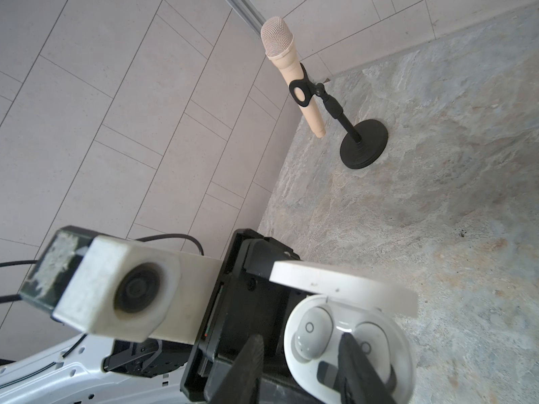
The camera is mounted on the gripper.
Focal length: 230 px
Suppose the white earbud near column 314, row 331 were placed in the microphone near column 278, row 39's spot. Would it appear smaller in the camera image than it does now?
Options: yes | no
yes
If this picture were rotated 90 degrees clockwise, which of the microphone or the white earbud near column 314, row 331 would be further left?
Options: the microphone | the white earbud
the white earbud
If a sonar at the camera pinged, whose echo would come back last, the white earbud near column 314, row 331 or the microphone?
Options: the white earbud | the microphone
the microphone
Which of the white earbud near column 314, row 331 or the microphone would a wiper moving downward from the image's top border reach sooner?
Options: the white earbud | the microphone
the microphone
